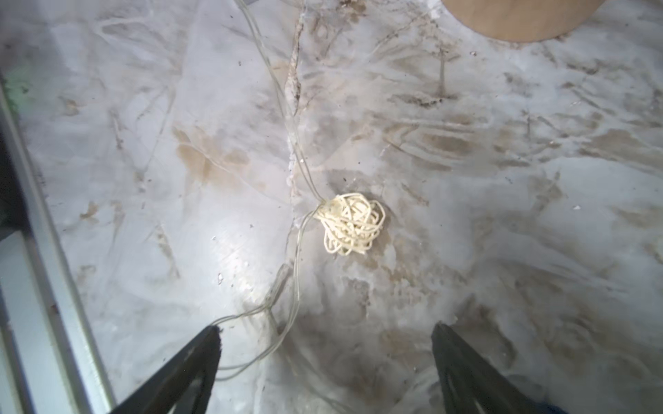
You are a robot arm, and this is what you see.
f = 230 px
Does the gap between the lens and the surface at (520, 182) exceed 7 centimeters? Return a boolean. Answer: true
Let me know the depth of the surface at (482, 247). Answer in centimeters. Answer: roughly 13 centimeters
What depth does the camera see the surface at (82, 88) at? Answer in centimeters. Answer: roughly 17 centimeters
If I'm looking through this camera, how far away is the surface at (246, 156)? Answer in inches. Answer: roughly 6 inches
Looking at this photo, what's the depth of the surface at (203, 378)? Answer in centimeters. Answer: roughly 8 centimeters
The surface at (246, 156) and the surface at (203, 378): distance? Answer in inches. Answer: roughly 4 inches
